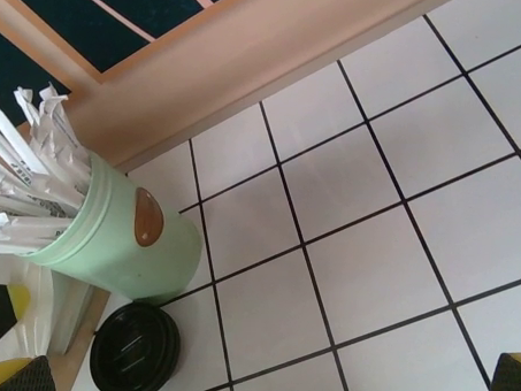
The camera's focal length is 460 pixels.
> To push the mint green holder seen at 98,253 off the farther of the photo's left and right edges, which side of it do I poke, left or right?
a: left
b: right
a
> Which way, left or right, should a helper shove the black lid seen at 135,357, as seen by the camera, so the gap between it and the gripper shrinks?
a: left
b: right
b
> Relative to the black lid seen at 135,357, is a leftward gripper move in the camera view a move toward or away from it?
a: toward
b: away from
a
